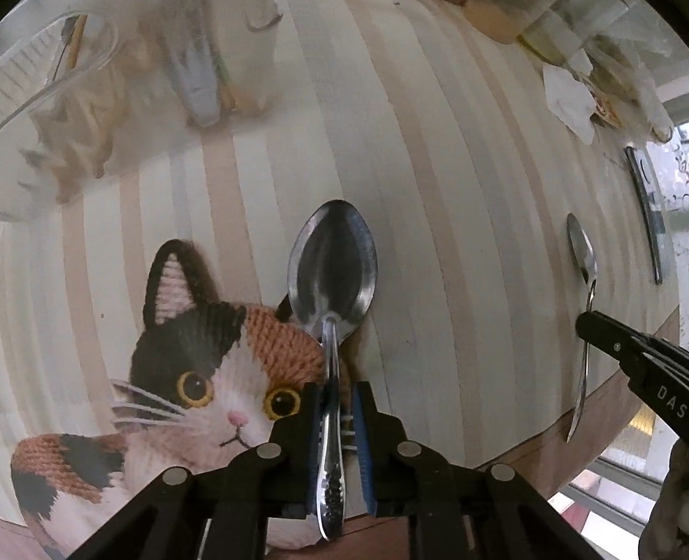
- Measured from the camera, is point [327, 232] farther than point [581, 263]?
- No
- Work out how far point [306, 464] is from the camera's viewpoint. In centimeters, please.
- 7.1 centimeters
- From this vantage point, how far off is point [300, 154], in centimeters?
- 12.0 centimeters
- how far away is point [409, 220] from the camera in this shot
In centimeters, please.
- 12.7 centimeters
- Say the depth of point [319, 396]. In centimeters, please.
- 10.4 centimeters
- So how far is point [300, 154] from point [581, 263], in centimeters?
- 17.1 centimeters
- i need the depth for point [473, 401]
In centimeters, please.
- 12.7 centimeters
